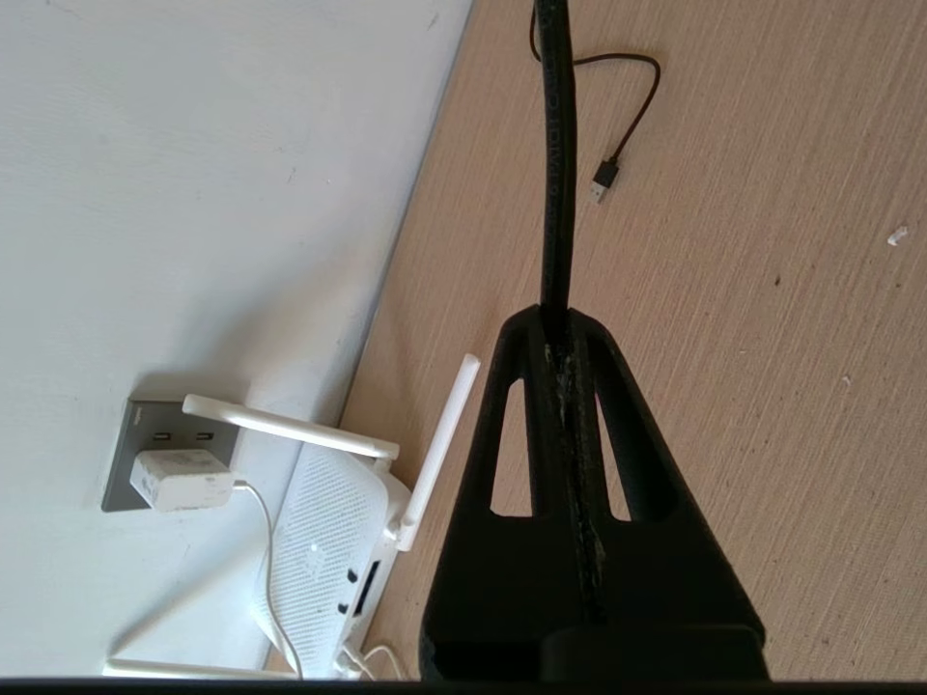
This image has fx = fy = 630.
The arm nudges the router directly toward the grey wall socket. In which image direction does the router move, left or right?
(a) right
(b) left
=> (b) left
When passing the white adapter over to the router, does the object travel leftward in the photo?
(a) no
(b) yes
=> (a) no
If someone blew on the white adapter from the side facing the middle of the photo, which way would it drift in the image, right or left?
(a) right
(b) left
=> (b) left
